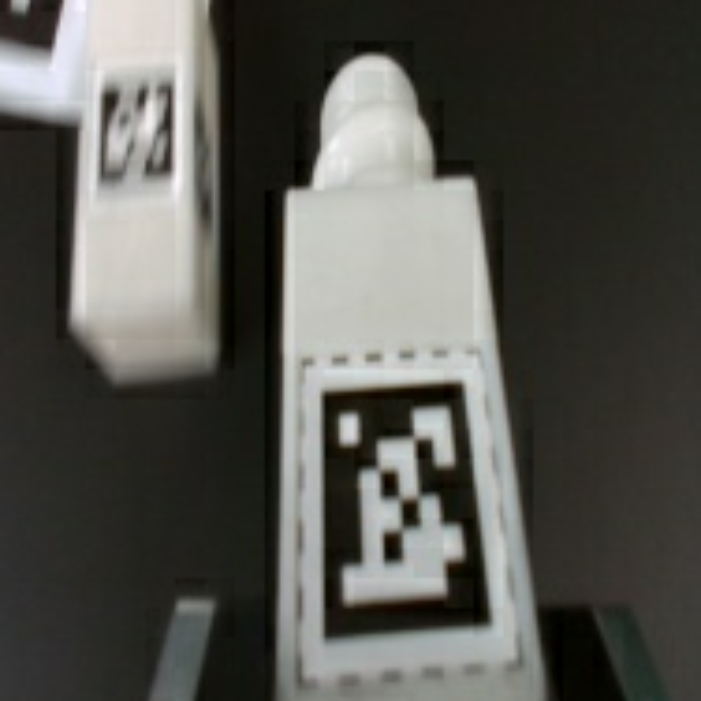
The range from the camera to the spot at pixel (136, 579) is 16.8 cm.
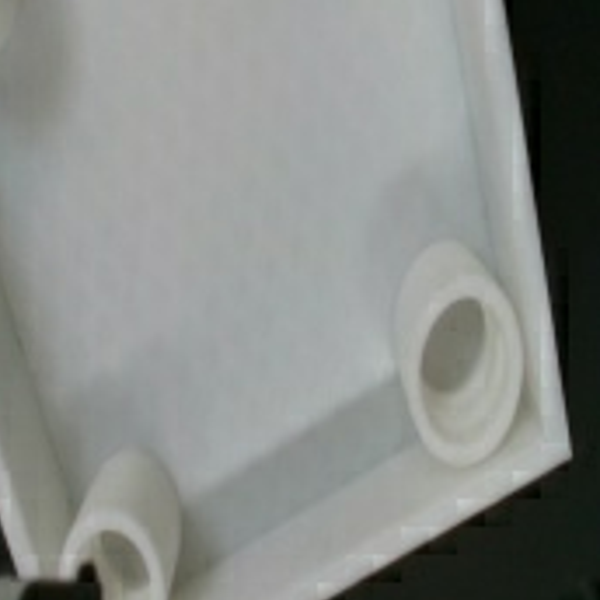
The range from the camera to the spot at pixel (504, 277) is 17.0 cm.
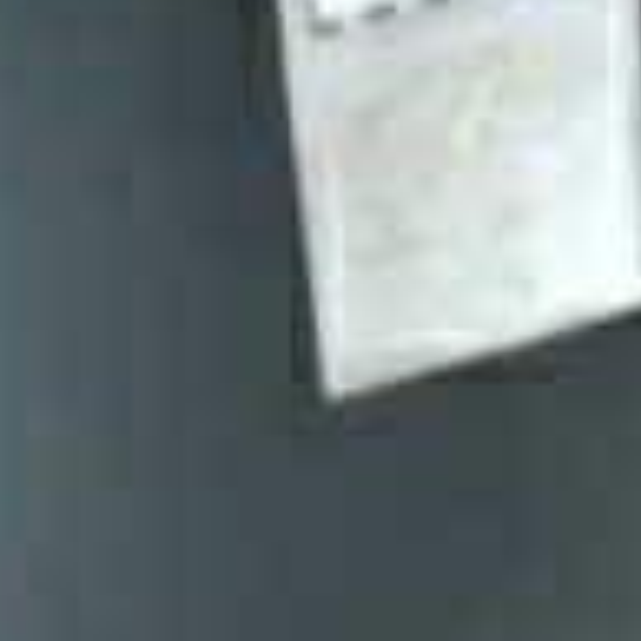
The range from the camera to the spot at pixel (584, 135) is 8.8 cm.
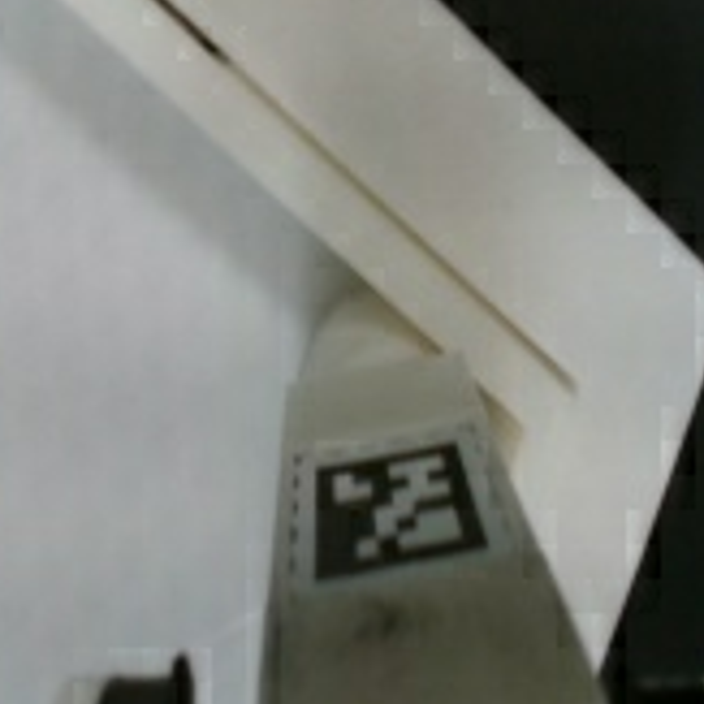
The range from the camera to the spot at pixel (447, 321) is 12.0 cm.
